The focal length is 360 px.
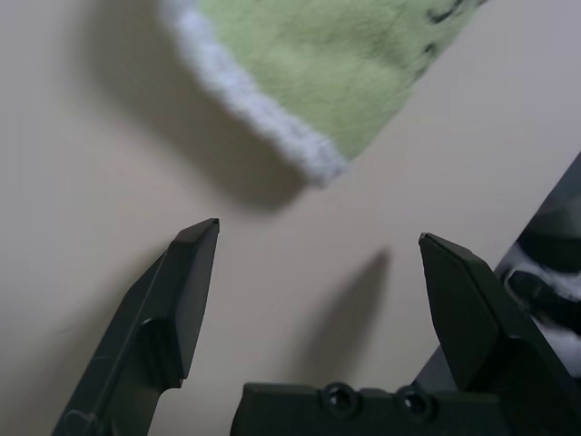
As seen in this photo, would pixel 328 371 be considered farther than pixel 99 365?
Yes

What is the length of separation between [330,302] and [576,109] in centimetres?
13.3

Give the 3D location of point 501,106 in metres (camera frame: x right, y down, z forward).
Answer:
(0.087, -0.047, 0.147)

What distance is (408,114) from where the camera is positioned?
14.3 cm

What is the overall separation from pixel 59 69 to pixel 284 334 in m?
0.12

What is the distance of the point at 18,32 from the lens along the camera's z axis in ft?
0.35

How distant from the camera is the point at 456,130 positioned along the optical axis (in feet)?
0.48

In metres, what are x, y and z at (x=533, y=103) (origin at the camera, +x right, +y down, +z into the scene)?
(0.101, -0.049, 0.148)

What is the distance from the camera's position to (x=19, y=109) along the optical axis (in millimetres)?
112

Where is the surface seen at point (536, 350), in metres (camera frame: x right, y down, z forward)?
(0.051, 0.027, 0.074)

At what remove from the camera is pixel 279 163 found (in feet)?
0.45

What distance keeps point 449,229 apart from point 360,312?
5.3 cm

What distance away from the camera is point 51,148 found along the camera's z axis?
0.12 metres

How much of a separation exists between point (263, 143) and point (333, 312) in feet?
0.25

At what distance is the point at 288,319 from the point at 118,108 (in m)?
0.10

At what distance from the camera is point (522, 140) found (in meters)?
0.15

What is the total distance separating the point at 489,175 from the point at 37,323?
18.5cm

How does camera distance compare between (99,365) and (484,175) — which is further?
(484,175)

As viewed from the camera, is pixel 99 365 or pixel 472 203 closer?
pixel 99 365

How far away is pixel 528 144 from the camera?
151mm

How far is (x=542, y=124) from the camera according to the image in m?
0.15
